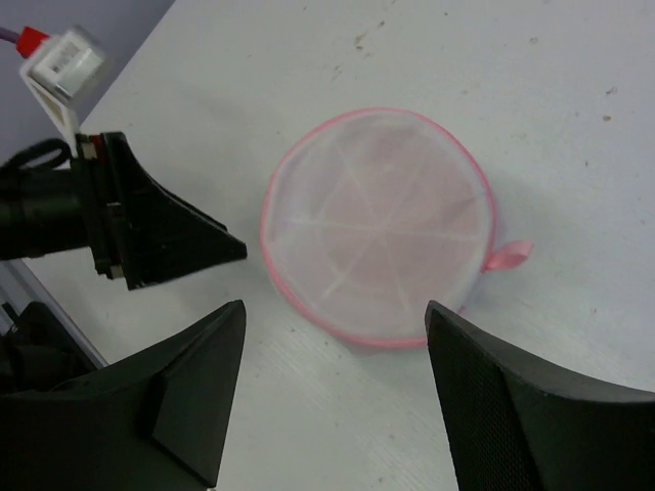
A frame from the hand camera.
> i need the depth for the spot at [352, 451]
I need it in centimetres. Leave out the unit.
35.3
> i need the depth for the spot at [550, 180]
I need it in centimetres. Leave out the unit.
36.0
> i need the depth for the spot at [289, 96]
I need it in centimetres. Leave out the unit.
46.7
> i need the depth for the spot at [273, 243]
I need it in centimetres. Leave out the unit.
29.2
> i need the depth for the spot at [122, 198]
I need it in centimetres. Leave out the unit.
24.8
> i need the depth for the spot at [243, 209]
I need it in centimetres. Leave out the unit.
44.7
